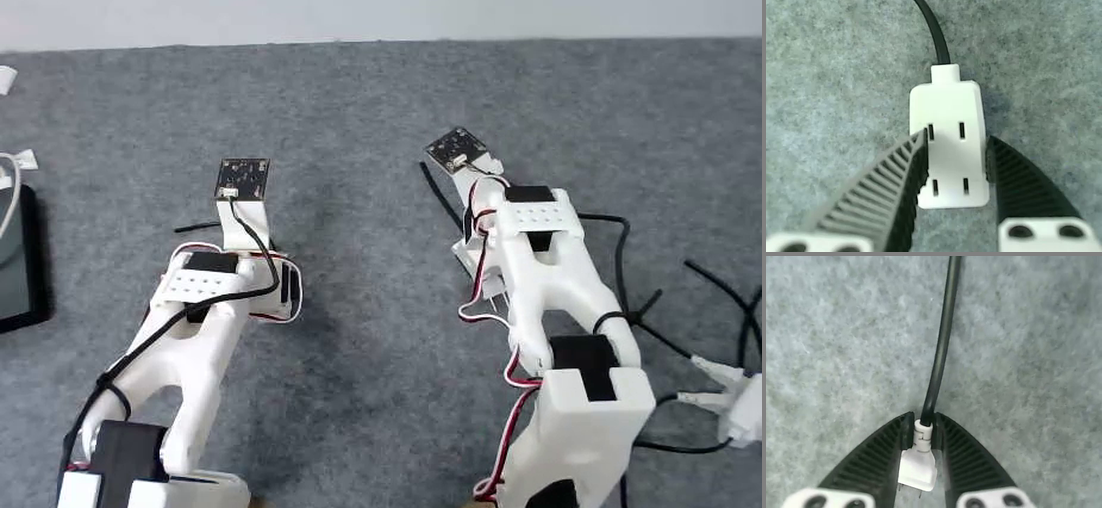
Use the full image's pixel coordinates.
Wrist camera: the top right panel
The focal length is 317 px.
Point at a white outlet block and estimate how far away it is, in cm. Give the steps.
Position in the image: (948, 104)
Opposite edges: (943, 65), (952, 208)
Apparent size = √((952 - 943)² + (208 - 65)²) = 143 px
Physical size ≈ 5.5 cm
Depth = focal length · physical size / apparent size = 317 · 5.5 / 143 = 12.2 cm
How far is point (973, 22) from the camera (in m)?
0.138
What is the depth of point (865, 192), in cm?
9.0
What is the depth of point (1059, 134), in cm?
14.5
